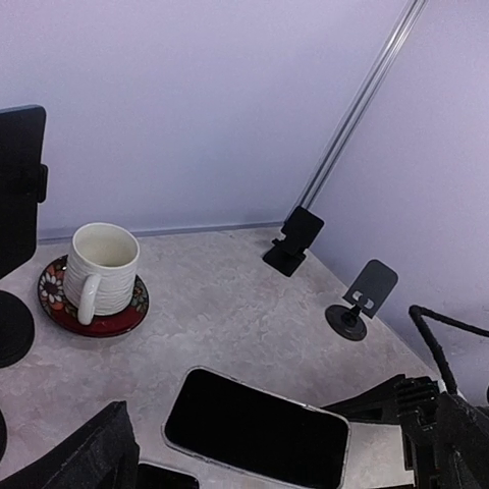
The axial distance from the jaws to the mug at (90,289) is 24.8 centimeters.
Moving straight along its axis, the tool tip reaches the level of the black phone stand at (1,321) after 19.5 centimeters.
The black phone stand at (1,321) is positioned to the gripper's left.
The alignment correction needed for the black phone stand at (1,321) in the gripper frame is 32.8 centimeters left and 13.8 centimeters down.
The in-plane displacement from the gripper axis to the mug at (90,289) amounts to 21.6 centimeters left and 12.1 centimeters down.
